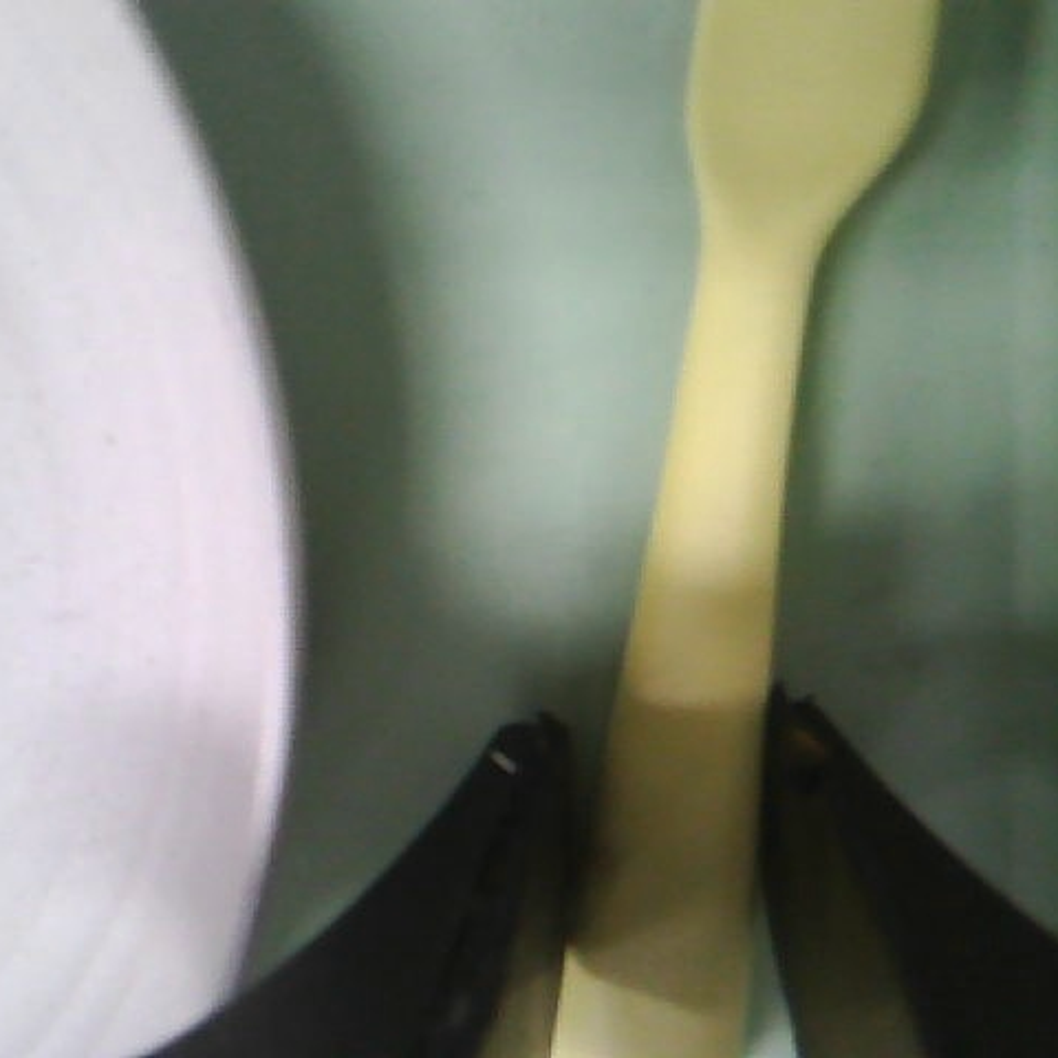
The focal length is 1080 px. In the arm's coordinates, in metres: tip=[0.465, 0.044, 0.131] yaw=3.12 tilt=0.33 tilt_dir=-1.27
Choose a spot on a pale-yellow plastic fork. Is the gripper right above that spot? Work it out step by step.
Pale-yellow plastic fork: at (807, 89)
Spot straight below the gripper: (668, 801)
Gap right in the picture ≈ 0.015 m
Gap up in the picture ≈ 0.073 m
Picture right, in the arm's axes = (cos(yaw), sin(yaw)) = (cos(3.12), sin(3.12)) = (-1.000, 0.022)
Picture up, in the arm's axes = (-sin(yaw), cos(yaw)) = (-0.022, -1.000)
Move = gap right × picture right + gap up × picture up = 0.015 × (-1.000, 0.022) + 0.073 × (-0.022, -1.000) = (-0.017, -0.073) m
Goal = tip + move = (0.465, 0.044) + (-0.017, -0.073) = (0.448, -0.029) m
Distance to move = √((-0.017)² + (-0.073)²) = 0.075 m
Lined up (within 0.02 m)? 0.075 ≥ 0.02, so no
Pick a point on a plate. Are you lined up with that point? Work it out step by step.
Plate: at (115, 549)
Spot straight below the gripper: (668, 801)
Gap right in the picture ≈ -0.061 m
Gap up in the picture ≈ 0.029 m
Picture right, in the arm's axes = (cos(yaw), sin(yaw)) = (cos(3.12), sin(3.12)) = (-1.000, 0.022)
Picture up, in the arm's axes = (-sin(yaw), cos(yaw)) = (-0.022, -1.000)
Move = gap right × picture right + gap up × picture up = -0.061 × (-1.000, 0.022) + 0.029 × (-0.022, -1.000) = (0.060, -0.030) m
Goal = tip + move = (0.465, 0.044) + (0.060, -0.030) = (0.525, 0.014) m
Distance to move = √(0.060² + (-0.030)²) = 0.067 m
Lined up (within 0.02 m)? 0.067 ≥ 0.02, so no
